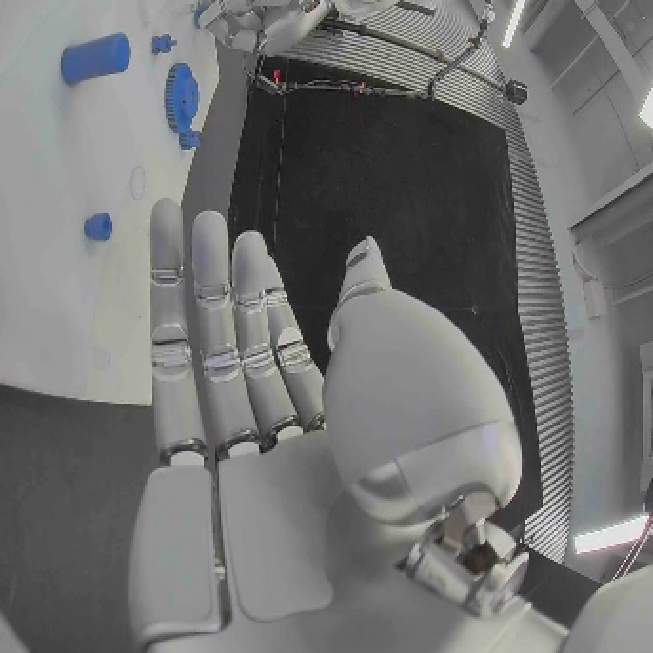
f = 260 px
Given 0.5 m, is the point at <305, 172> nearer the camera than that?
no
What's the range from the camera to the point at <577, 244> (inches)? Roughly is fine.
approximately 56 in
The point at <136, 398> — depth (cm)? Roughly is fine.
approximately 20 cm
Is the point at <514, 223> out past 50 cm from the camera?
yes
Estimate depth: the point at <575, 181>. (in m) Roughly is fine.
approximately 1.45 m
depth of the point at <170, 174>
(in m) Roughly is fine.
approximately 0.23 m
